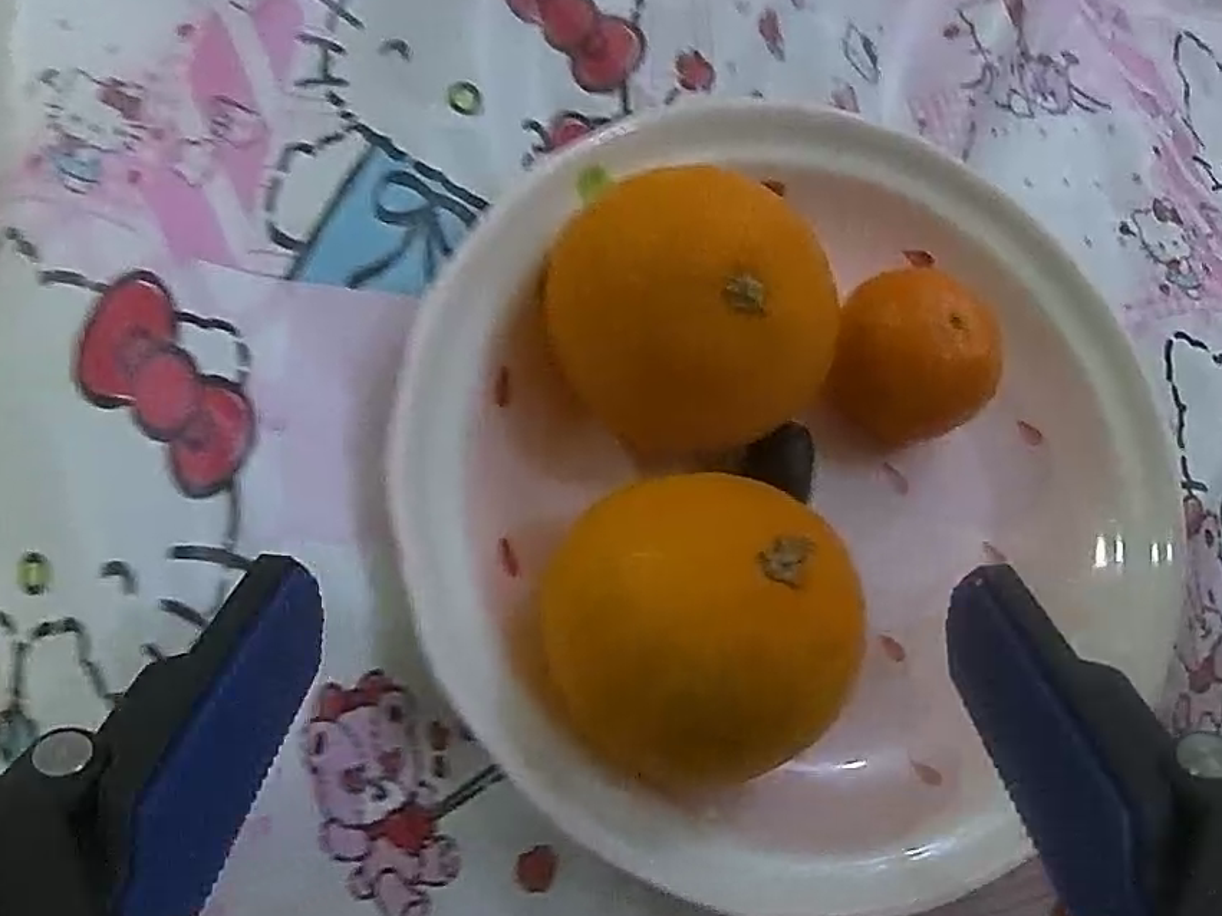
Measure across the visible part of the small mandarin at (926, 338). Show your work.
Physical size: about 4.5 cm
Opposite edges: (854, 429), (968, 287)
Size in pixels = sqrt((968 - 854)^2 + (429 - 287)^2) = 182 px
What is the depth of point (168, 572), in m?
0.14
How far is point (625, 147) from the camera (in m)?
0.21
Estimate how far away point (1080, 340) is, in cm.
22.6
